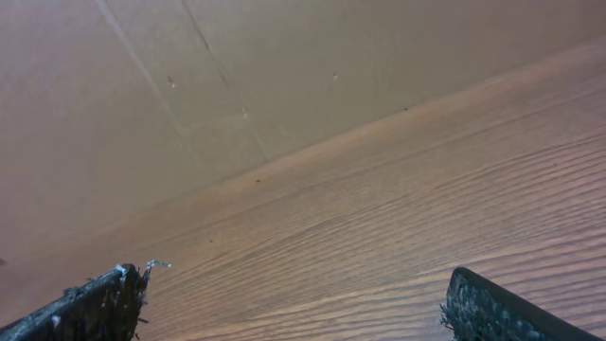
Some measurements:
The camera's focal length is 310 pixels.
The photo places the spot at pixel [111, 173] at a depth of 69.4 centimeters.
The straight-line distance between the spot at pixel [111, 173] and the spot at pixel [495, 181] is 73.8 centimeters.
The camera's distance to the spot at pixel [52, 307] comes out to 6.5 centimeters.
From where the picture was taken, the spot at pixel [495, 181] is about 33.7 centimeters away.
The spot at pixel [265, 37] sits 54.8 centimeters from the camera.
